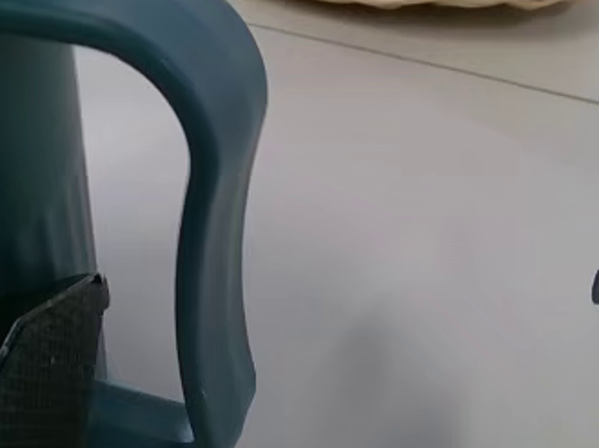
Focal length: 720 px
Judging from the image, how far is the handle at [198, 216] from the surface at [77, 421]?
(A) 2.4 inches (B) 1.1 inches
B
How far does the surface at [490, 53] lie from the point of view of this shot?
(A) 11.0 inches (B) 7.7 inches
A
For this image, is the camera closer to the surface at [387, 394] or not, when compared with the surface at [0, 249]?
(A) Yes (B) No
B
